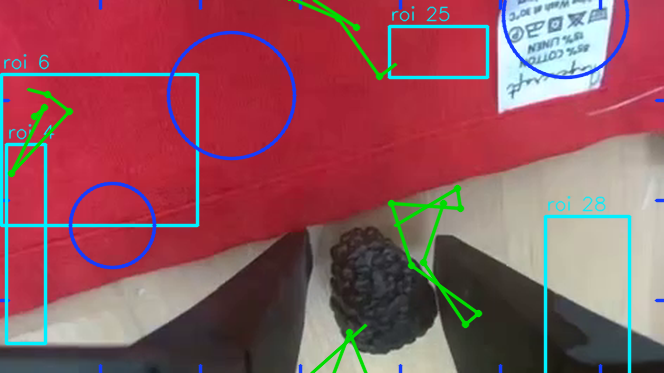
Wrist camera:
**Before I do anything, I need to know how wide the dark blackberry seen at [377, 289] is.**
About 21 mm

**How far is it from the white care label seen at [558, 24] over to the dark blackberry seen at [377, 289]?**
About 66 mm

